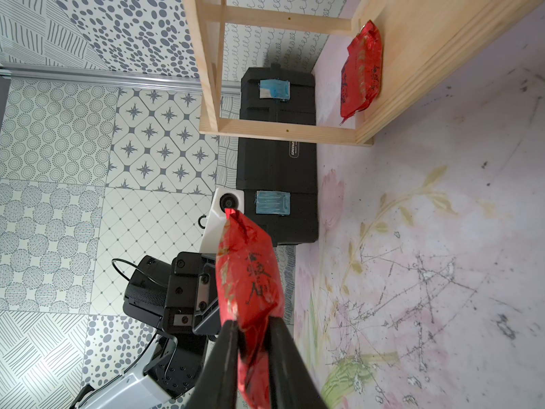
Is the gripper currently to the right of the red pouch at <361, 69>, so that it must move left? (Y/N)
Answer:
N.
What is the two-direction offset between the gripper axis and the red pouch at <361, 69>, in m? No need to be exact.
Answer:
0.12 to the right; 0.10 up
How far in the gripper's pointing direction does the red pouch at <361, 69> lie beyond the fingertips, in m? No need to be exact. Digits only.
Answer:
0.23
